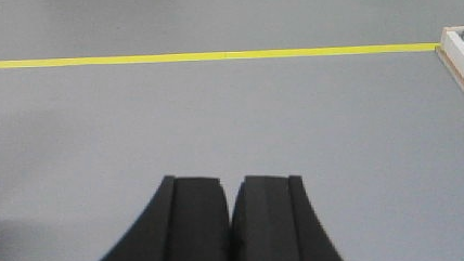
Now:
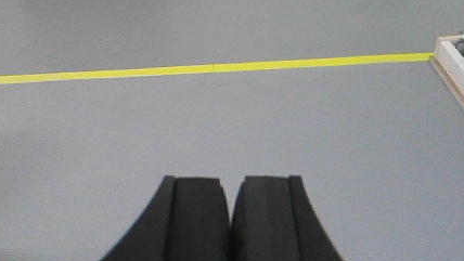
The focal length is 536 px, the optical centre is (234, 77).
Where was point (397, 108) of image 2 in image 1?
[402, 95]
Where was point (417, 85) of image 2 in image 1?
[423, 73]
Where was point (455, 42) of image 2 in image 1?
[461, 33]
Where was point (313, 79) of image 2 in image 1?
[322, 67]
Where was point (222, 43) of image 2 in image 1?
[235, 33]
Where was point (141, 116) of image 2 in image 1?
[156, 99]
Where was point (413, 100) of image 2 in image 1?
[418, 87]
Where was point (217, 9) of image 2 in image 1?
[230, 0]
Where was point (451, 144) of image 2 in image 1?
[453, 128]
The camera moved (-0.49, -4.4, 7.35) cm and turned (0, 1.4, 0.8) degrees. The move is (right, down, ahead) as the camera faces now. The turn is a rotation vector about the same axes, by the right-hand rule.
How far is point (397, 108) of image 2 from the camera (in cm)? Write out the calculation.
Same point in image 1: (402, 95)
Lens distortion: small
Corrected for the turn = (402, 95) rotated by (0, -1.4, -0.8) degrees = (388, 93)
Shift in y = 93 - 108 = -15 px
Pixels from centre = 93 - 77 = 16 px
Depth = (focal length * move down - pixels from centre * move ahead) / shift = (536 * (-4.4) - 16 * 7.35) / (-15) = (-2358.4 - 117.6) / (-15) = -2476 / (-15) = 165.1 cm
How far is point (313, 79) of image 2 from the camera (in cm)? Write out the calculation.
Same point in image 1: (322, 67)
Lens distortion: small
Corrected for the turn = (322, 67) rotated by (0, -1.4, -0.8) degrees = (308, 66)
Shift in y = 66 - 79 = -13 px
Pixels from centre = 66 - 77 = -11 px
Depth = (focal length * move down - pixels from centre * move ahead) / shift = (536 * (-4.4) - (-11) * 7.35) / (-13) = (-2358.4 - (-80.85)) / (-13) = -2277.55 / (-13) = 175.2 cm
